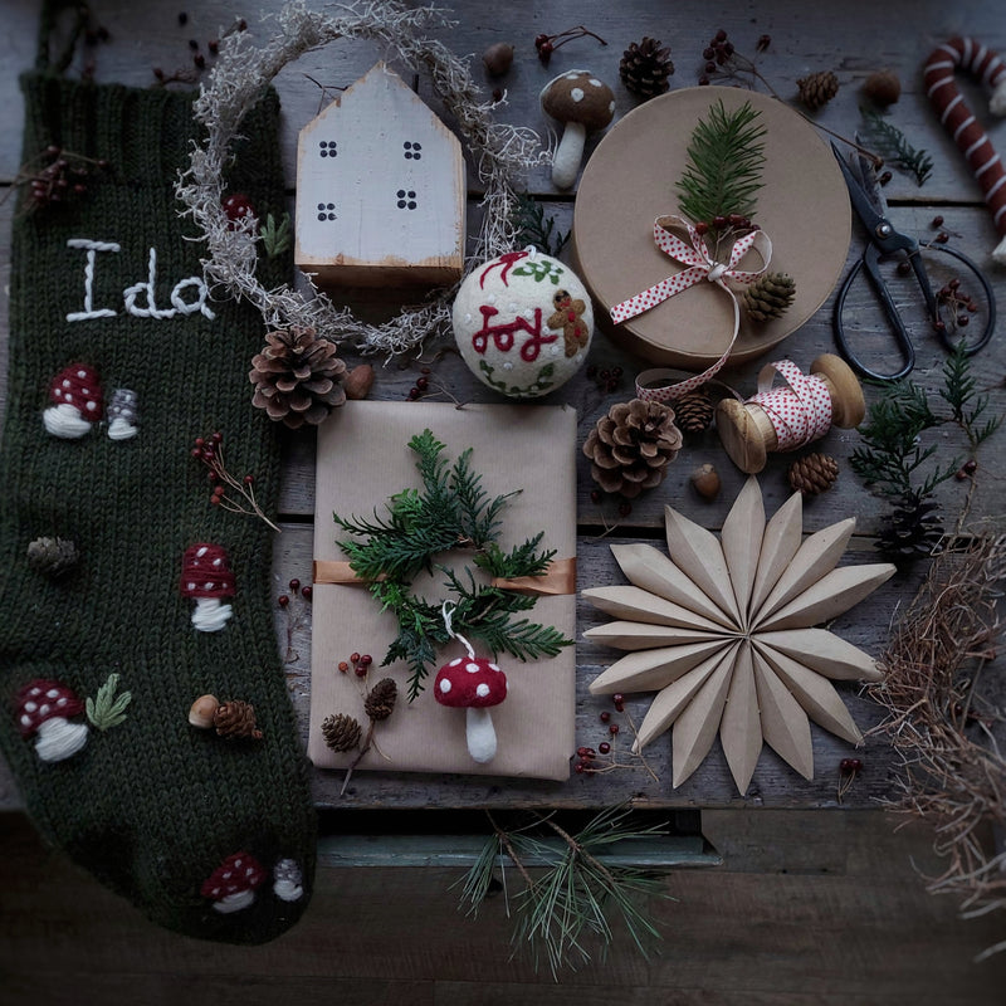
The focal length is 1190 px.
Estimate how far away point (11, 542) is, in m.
0.63
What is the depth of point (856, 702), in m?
0.66
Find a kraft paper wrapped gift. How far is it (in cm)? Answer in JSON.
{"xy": [361, 624], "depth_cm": 64.6}
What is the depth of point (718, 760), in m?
0.65
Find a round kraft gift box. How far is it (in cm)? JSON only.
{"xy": [653, 193], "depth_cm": 64.8}
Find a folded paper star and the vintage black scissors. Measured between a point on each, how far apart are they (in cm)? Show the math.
Folded paper star: at (737, 634), depth ≈ 64.8 cm
Vintage black scissors: at (879, 284), depth ≈ 67.8 cm
Gap in the image plane ≈ 21.4 cm
Depth gap = 67.8 − 64.8 = 3.0 cm
Total distance = √(gap in the image plane² + depth gap²) = √(21.4² + 3.0²) = 21.6 cm
